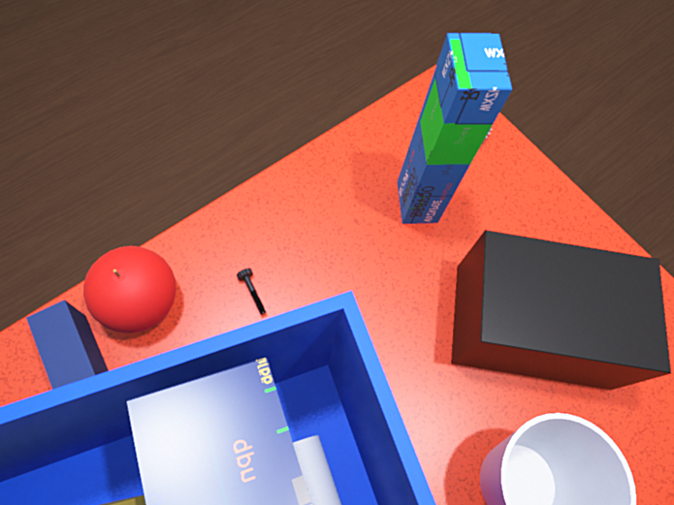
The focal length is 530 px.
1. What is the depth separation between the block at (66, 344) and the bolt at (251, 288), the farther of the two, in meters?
Approximately 0.064m
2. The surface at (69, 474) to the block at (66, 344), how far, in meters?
Approximately 0.099m
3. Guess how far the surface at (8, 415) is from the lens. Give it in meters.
Approximately 0.267m
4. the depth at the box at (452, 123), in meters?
Approximately 0.365m
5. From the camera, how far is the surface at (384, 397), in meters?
Approximately 0.282m
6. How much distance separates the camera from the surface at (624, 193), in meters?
Approximately 1.626m
